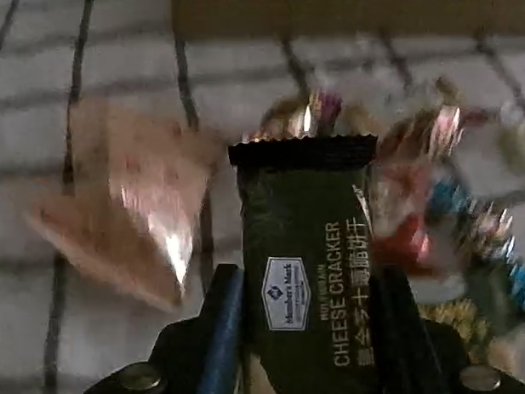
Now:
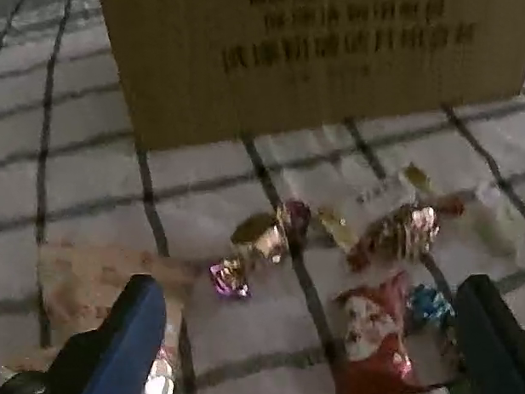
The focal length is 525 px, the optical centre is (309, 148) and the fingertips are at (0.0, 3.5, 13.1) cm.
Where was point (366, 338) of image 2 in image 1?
[387, 217]
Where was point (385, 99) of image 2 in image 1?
[420, 14]
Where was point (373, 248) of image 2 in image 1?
[401, 139]
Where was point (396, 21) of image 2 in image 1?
out of view
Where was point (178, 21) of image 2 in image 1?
out of view
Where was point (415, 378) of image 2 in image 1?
[430, 261]
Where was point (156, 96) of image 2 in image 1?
out of view
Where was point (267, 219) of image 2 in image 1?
[300, 102]
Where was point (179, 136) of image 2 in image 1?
[219, 26]
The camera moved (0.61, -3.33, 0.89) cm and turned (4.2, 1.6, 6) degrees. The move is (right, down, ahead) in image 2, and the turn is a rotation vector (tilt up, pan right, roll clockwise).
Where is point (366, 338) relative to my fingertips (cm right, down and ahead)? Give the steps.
In image 1: (387, 217)
Lens distortion: too large to triangulate
Estimated depth ≈ 18.2 cm
Right of the camera ≈ 2.1 cm
Down from the camera ≈ 6.9 cm
Offset = (right, down, depth) - fingertips = (2.1, 6.9, 18.2) - (0.0, 3.5, 13.1) = (2.1, 3.4, 5.1) cm
Would closing now pinch that exact spot? no
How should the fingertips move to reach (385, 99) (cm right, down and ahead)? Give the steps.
In image 1: (420, 14)
Lens distortion: too large to triangulate
Estimated depth ≈ 29.0 cm
Right of the camera = (x - centre x) · depth / focal length = (385 - 309) · 29.0 / 525 = 4.2 cm
Down from the camera = (y - centre y) · depth / focal length = (99 - 148) · 29.0 / 525 = -2.7 cm
Offset = (right, down, depth) - fingertips = (4.2, -2.7, 29.0) - (0.0, 3.5, 13.1) = (4.2, -6.2, 15.9) cm
Would closing now pinch that exact spot? no
